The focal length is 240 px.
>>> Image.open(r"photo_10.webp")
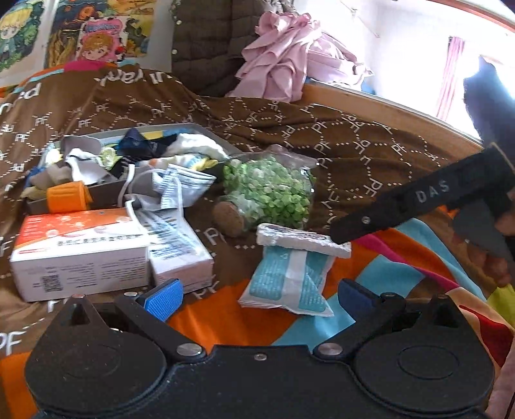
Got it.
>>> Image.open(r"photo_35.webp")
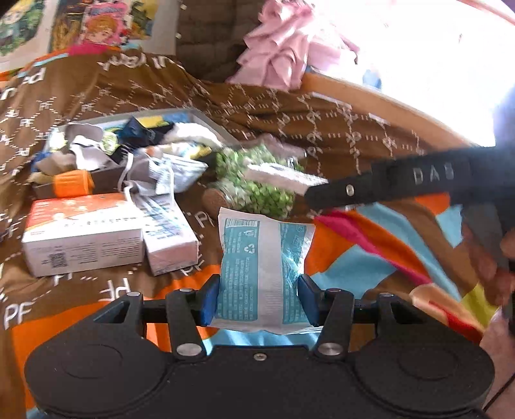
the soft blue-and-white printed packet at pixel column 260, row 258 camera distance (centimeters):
14.6
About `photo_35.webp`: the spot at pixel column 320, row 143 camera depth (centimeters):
45.2
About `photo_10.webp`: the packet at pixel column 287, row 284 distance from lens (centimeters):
19.2
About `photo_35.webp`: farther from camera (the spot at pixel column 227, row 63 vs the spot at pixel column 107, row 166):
spot at pixel column 227, row 63
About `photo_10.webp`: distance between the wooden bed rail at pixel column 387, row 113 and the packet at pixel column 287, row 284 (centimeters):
52.8
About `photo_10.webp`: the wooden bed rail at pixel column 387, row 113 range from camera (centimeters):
49.4
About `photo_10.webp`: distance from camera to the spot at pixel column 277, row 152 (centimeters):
36.5
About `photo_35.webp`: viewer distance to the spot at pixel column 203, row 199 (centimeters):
31.2
